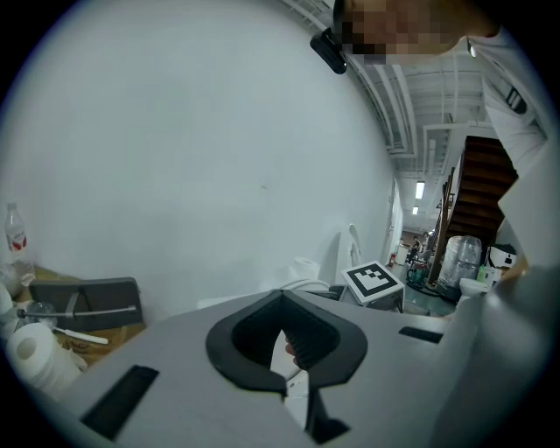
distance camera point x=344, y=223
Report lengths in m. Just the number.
0.945

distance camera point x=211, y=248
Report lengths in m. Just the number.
0.405

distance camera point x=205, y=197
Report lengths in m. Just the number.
0.372

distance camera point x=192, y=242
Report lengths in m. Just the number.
0.367

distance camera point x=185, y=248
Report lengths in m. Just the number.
0.354

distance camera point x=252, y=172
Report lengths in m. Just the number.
0.455

